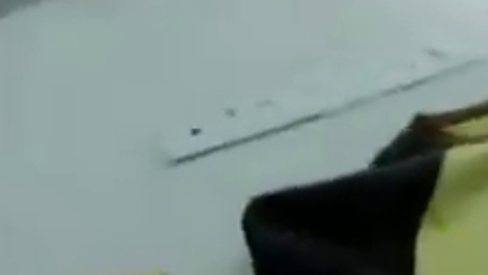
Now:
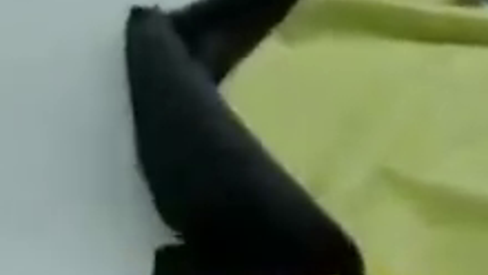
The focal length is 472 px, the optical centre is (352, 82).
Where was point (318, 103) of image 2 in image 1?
out of view
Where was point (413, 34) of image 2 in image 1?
out of view
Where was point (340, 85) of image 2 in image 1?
out of view
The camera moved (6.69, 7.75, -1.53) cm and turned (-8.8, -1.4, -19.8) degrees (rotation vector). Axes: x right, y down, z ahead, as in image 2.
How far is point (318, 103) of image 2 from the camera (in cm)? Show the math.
Same point in image 1: out of view, so can't triangulate
Depth by eye ~ 23.0 cm
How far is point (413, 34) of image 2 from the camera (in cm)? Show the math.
Same point in image 1: out of view, so can't triangulate
Depth by eye ~ 29.5 cm
